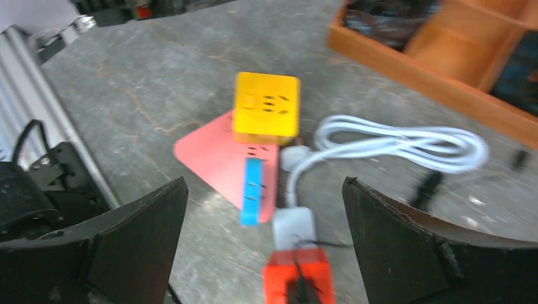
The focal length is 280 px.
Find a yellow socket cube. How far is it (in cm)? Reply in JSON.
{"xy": [266, 102], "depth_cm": 25.7}
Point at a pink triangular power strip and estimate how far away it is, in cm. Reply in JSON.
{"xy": [208, 151], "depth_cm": 30.9}
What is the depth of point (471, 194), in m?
0.308
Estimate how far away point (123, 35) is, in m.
0.392
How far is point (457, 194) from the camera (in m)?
0.309
